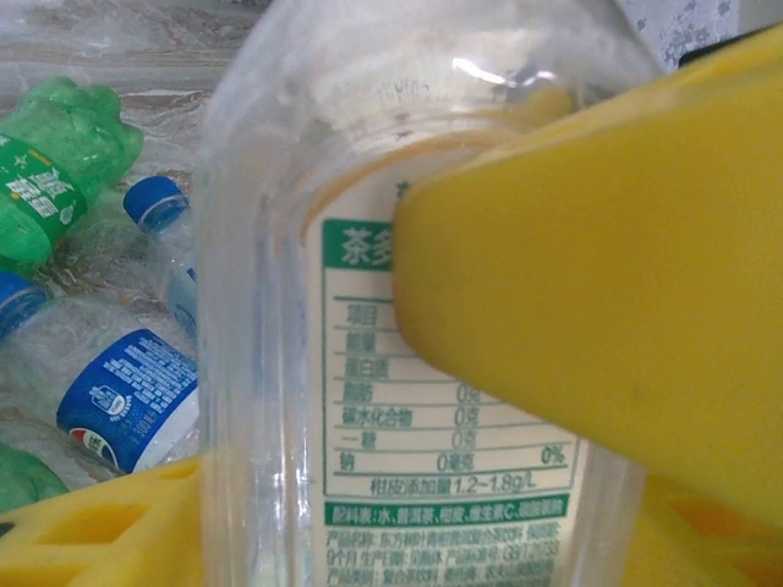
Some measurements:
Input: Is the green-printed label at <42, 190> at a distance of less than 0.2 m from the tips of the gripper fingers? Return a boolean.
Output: false
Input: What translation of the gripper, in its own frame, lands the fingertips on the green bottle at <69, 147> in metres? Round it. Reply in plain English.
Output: In gripper coordinates, the offset from the fingertips to the green bottle at <69, 147> is 0.17 m left, 0.03 m up and 0.19 m forward.
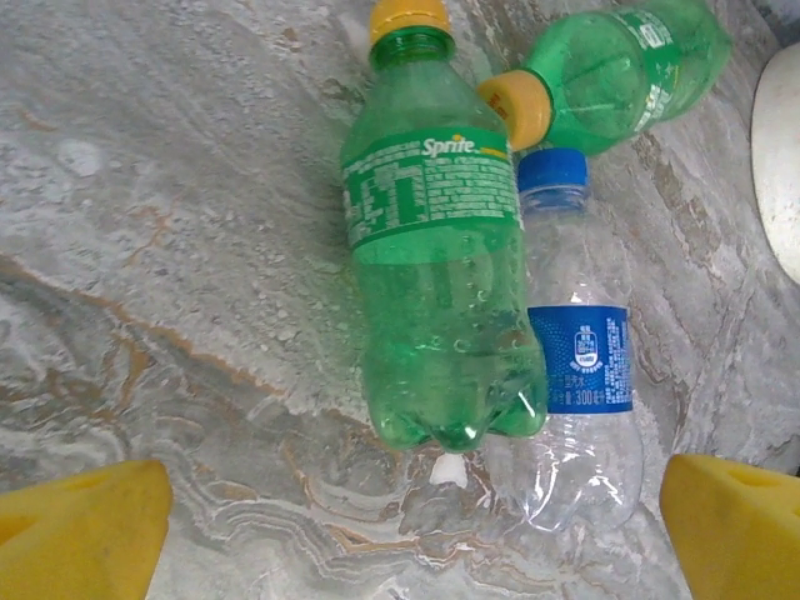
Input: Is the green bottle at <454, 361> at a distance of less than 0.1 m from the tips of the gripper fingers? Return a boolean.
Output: true
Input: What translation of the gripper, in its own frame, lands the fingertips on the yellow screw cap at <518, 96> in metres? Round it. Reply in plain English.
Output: In gripper coordinates, the offset from the fingertips to the yellow screw cap at <518, 96> is 0.04 m right, 0.06 m up and 0.13 m forward.
